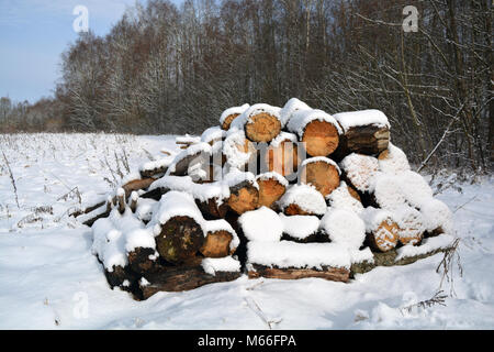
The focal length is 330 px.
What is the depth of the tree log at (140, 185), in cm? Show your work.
Opposite edges: (125, 193), (155, 179)
Real span ≈ 36.1 cm
Span in the image = √((155 - 125)² + (193 - 179)²) = 33 px
Distance from the camera = focal length · real span / span in the image = 330 · 36.1 / 33 = 361.0 cm
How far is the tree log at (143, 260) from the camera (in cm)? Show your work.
Opposite edges: (127, 257), (156, 257)
Real span ≈ 21.8 cm
Span in the image = 156 - 127 = 29 px
Distance from the camera = focal length · real span / span in the image = 330 · 21.8 / 29 = 248.1 cm
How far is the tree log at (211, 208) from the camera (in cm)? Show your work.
Opposite edges: (199, 208), (227, 207)
Real span ≈ 24.2 cm
Span in the image = √((227 - 199)² + (208 - 207)²) = 28 px
Distance from the camera = focal length · real span / span in the image = 330 · 24.2 / 28 = 285.2 cm
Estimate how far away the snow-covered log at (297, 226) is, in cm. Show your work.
Opposite edges: (280, 219), (320, 221)
Real span ≈ 35.6 cm
Span in the image = √((320 - 280)² + (221 - 219)²) = 40 px
Distance from the camera = focal length · real span / span in the image = 330 · 35.6 / 40 = 293.7 cm
